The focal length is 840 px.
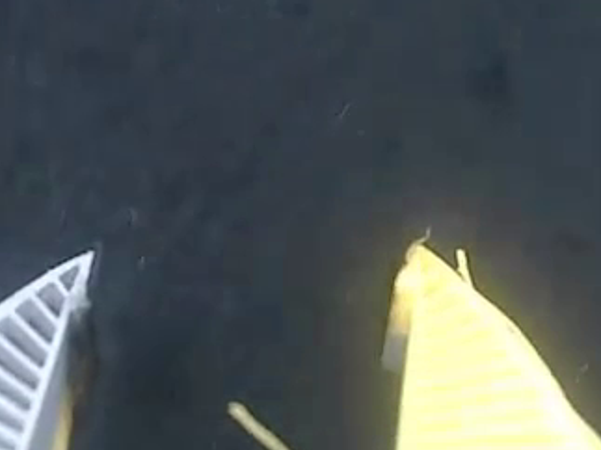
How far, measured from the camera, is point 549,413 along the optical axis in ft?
0.331

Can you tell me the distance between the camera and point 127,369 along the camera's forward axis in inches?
6.56

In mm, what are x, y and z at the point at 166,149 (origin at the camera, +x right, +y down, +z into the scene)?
(-29, -16, 183)

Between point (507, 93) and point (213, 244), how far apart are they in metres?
0.096

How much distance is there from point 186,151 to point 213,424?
58mm

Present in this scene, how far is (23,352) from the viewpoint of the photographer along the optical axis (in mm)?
105

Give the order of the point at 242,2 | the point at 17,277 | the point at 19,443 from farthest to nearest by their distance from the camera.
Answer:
the point at 242,2 > the point at 17,277 > the point at 19,443

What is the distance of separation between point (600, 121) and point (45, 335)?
0.181 meters

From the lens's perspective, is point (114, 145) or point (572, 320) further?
point (572, 320)

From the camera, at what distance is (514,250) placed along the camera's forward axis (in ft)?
0.710

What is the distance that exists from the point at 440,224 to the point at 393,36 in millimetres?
50

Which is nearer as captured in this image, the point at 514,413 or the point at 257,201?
the point at 514,413

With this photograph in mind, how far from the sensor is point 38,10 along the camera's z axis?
7.02 inches

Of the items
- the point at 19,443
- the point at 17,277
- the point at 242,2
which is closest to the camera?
the point at 19,443

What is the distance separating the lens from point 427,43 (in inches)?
8.80

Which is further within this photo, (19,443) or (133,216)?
(133,216)

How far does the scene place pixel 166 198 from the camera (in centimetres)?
18.0

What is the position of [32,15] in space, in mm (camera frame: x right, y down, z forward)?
(-58, -46, 177)

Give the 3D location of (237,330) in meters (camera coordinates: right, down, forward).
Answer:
(-0.013, 0.022, 0.179)

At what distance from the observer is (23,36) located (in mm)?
175

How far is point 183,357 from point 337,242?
0.046 metres

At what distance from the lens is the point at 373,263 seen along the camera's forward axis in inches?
7.79

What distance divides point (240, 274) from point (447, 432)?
89mm
